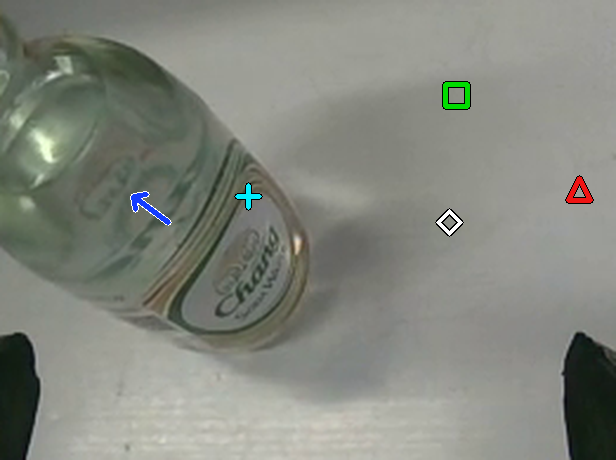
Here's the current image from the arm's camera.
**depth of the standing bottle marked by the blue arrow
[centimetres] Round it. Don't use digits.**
Twenty-two centimetres

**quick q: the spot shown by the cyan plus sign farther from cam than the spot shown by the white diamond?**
No

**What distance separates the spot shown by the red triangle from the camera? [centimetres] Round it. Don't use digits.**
Thirty-one centimetres

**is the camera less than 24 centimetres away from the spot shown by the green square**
No

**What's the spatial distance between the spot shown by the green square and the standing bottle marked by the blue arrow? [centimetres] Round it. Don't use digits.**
Fifteen centimetres

